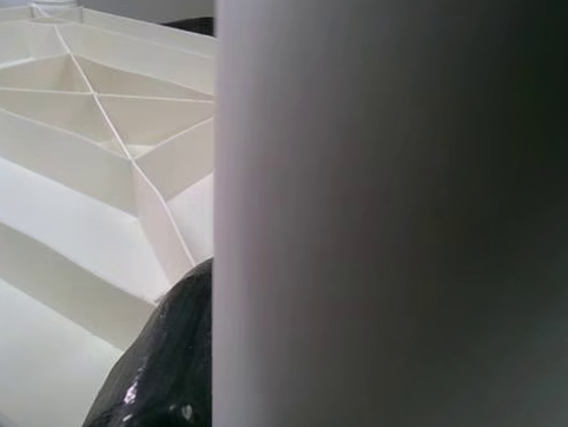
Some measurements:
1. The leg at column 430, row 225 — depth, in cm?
6.0 centimetres
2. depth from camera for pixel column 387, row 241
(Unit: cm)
6.3 centimetres
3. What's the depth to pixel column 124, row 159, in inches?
9.6 inches
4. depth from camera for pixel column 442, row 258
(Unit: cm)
6.1 centimetres
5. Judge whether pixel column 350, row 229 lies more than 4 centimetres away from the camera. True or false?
true
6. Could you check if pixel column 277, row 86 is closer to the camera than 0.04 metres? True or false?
false
